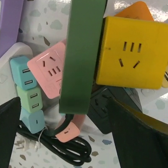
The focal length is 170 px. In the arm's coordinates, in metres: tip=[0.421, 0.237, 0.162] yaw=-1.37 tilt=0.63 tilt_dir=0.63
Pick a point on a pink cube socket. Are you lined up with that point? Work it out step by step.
Pink cube socket: pixel (51, 72)
Going straight down, the gripper lands at: (65, 97)
Error right in the picture: about -0.033 m
Error up in the picture: about 0.011 m
Picture right, in the arm's axes = (cos(yaw), sin(yaw)) = (cos(-1.37), sin(-1.37)) = (0.199, -0.980)
Picture up, in the arm's axes = (-sin(yaw), cos(yaw)) = (0.980, 0.199)
Move = error right * picture right + error up * picture up = -0.033 * (0.199, -0.980) + 0.011 * (0.980, 0.199) = (0.004, 0.035) m
Target = tip + move = (0.421, 0.237) + (0.004, 0.035) = (0.425, 0.272) m
Length of the move = sqrt(0.004^2 + 0.035^2) = 0.035 m
Lined up (within 0.02 m)? 0.035 >= 0.02, so no
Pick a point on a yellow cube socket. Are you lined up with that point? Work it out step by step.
Yellow cube socket: pixel (135, 55)
Going straight down, the gripper lands at: (65, 97)
Error right in the picture: about 0.058 m
Error up in the picture: about 0.041 m
Picture right, in the arm's axes = (cos(yaw), sin(yaw)) = (cos(-1.37), sin(-1.37)) = (0.199, -0.980)
Picture up, in the arm's axes = (-sin(yaw), cos(yaw)) = (0.980, 0.199)
Move = error right * picture right + error up * picture up = 0.058 * (0.199, -0.980) + 0.041 * (0.980, 0.199) = (0.052, -0.049) m
Target = tip + move = (0.421, 0.237) + (0.052, -0.049) = (0.473, 0.188) m
Length of the move = sqrt(0.052^2 + (-0.049)^2) = 0.071 m
Lined up (within 0.02 m)? 0.071 >= 0.02, so no
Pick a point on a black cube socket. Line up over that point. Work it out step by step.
Black cube socket: pixel (99, 104)
Going straight down, the gripper lands at: (65, 97)
Error right in the picture: about 0.028 m
Error up in the picture: about -0.026 m
Picture right, in the arm's axes = (cos(yaw), sin(yaw)) = (cos(-1.37), sin(-1.37)) = (0.199, -0.980)
Picture up, in the arm's axes = (-sin(yaw), cos(yaw)) = (0.980, 0.199)
Move = error right * picture right + error up * picture up = 0.028 * (0.199, -0.980) + (-0.026) * (0.980, 0.199) = (-0.020, -0.033) m
Target = tip + move = (0.421, 0.237) + (-0.020, -0.033) = (0.401, 0.204) m
Length of the move = sqrt((-0.020)^2 + (-0.033)^2) = 0.039 m
Already lined up (within 0.02 m)? 0.039 >= 0.02, so no
